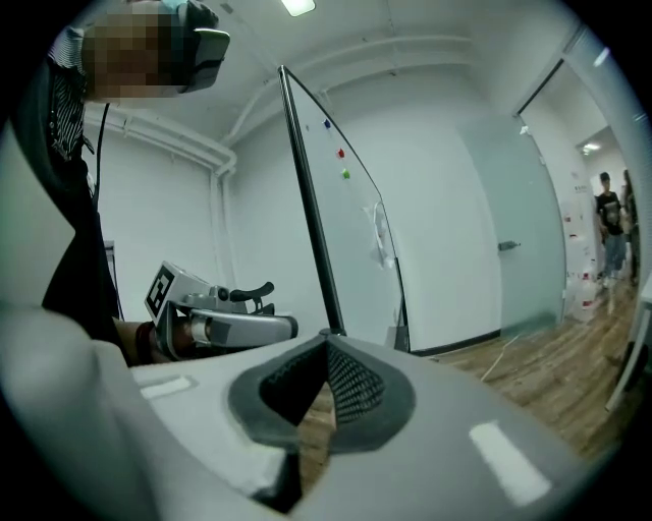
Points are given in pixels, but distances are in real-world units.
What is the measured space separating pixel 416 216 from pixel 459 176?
1.707 ft

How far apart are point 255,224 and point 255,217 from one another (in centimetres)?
7.5

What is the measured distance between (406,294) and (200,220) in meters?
2.016

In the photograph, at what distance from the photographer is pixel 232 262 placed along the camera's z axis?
1.523m

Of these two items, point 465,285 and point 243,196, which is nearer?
point 465,285

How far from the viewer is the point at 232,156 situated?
4.410 ft

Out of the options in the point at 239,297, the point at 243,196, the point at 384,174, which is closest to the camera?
the point at 239,297

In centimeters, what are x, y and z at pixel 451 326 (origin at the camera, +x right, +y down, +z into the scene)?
(97.7, 53.5, 95.2)

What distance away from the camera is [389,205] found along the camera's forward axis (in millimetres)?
1077

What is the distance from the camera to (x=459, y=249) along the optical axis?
93.1 centimetres

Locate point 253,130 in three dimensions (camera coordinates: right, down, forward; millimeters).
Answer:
(-921, -1585, 1468)

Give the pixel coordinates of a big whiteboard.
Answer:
(352, 245)

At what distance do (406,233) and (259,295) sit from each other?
1.091 metres

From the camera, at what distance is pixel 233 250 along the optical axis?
1.544 metres

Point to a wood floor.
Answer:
(550,379)

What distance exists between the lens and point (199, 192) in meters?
1.281

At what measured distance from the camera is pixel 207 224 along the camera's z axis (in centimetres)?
134.2

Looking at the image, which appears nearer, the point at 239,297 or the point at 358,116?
the point at 239,297

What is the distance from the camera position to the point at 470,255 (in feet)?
2.968
